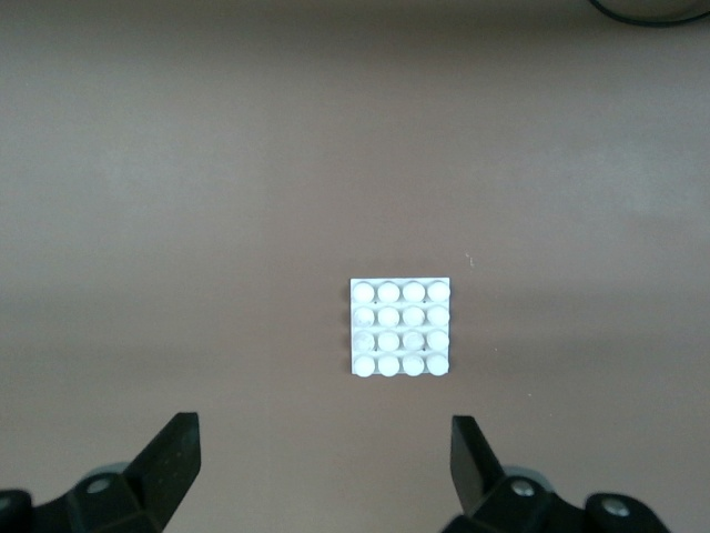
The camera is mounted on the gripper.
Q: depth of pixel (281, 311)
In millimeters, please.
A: 559 millimeters
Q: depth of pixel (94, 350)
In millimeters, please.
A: 563 millimeters
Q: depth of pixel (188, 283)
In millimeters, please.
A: 555 millimeters
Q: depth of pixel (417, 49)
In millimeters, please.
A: 526 millimeters
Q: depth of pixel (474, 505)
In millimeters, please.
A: 126 millimeters
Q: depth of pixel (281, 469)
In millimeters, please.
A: 582 millimeters
